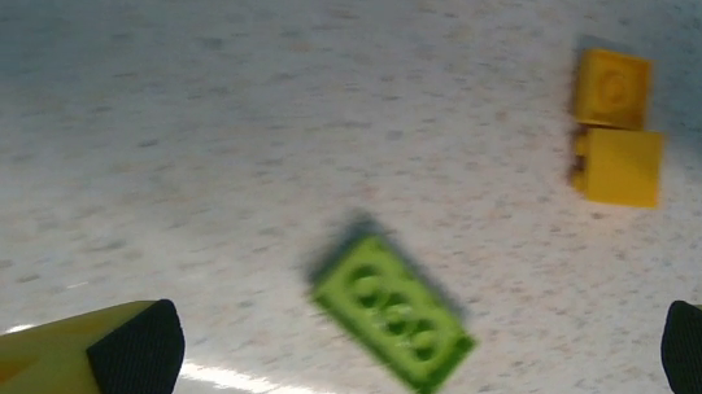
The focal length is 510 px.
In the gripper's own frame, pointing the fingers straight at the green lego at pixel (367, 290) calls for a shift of 2.0 centimeters left and 6.0 centimeters down.
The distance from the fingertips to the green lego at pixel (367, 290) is 9.8 centimeters.
